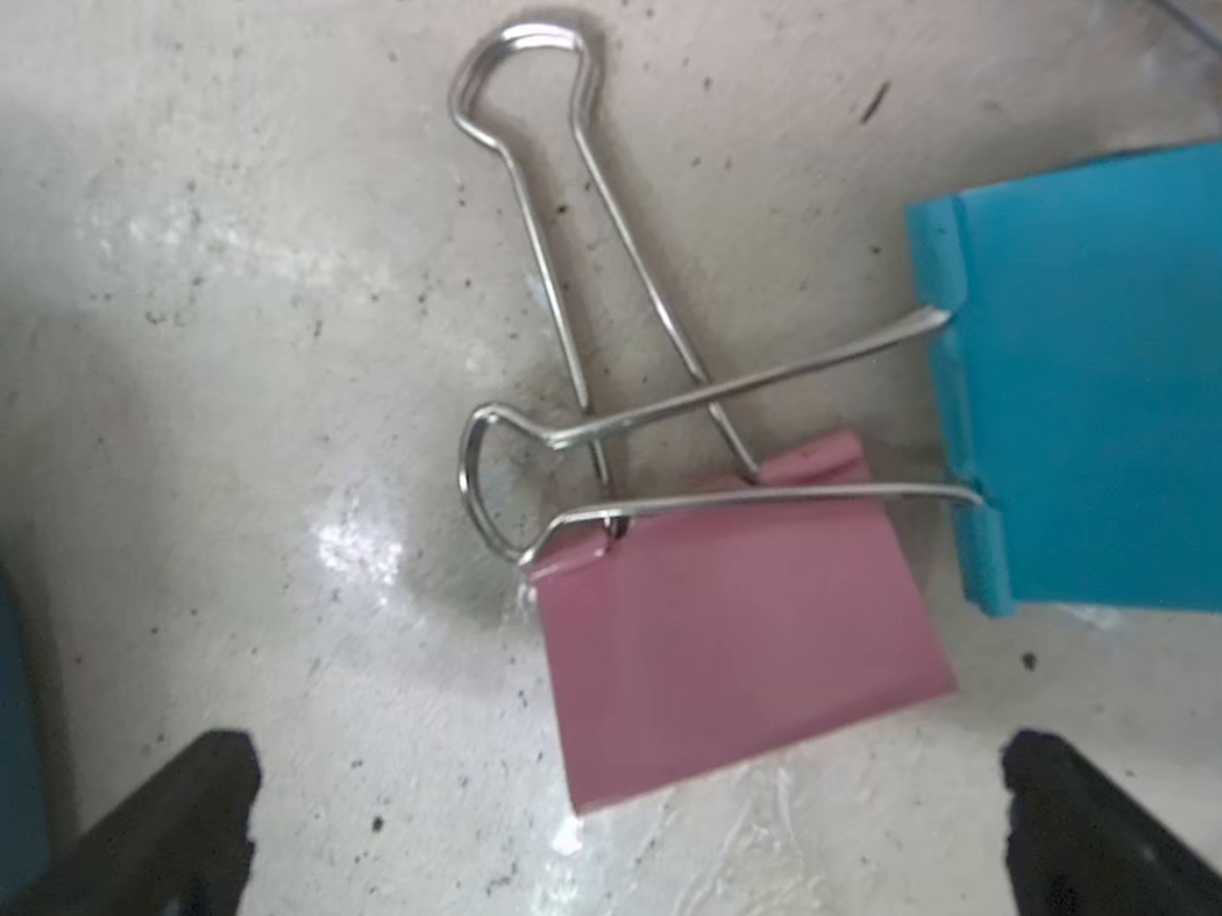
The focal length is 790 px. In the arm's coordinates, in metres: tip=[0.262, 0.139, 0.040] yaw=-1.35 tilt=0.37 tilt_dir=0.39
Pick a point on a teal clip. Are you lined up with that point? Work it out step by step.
Teal clip: pixel (1108, 387)
Spot straight below the gripper: (637, 750)
Offset right in the image ≈ 0.054 m
Offset up in the image ≈ 0.046 m
Image right, in the arm's axes = (cos(yaw), sin(yaw)) = (cos(-1.35), sin(-1.35)) = (0.219, -0.976)
Image up, in the arm's axes = (-sin(yaw), cos(yaw)) = (0.976, 0.219)
Move = offset right * image right + offset up * image up = 0.054 * (0.219, -0.976) + 0.046 * (0.976, 0.219) = (0.057, -0.043) m
Target = tip + move = (0.262, 0.139) + (0.057, -0.043) = (0.319, 0.096) m
Distance to move = sqrt(0.057^2 + (-0.043)^2) = 0.071 m
Lined up (within 0.02 m)? 0.071 >= 0.02, so no
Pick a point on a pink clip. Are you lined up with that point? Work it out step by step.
Pink clip: pixel (732, 652)
Spot straight below the gripper: (637, 750)
Offset right in the image ≈ 0.012 m
Offset up in the image ≈ 0.012 m
Image right, in the arm's axes = (cos(yaw), sin(yaw)) = (cos(-1.35), sin(-1.35)) = (0.219, -0.976)
Image up, in the arm's axes = (-sin(yaw), cos(yaw)) = (0.976, 0.219)
Move = offset right * image right + offset up * image up = 0.012 * (0.219, -0.976) + 0.012 * (0.976, 0.219) = (0.014, -0.009) m
Target = tip + move = (0.262, 0.139) + (0.014, -0.009) = (0.276, 0.130) m
Distance to move = sqrt(0.014^2 + (-0.009)^2) = 0.017 m
Lined up (within 0.02 m)? 0.017 < 0.02, so yes
